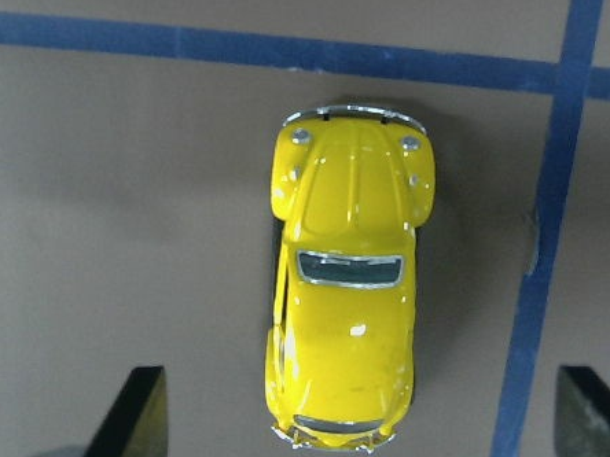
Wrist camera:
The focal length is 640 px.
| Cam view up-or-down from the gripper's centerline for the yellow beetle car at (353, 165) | up |
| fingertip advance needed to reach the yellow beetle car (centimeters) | 2 |
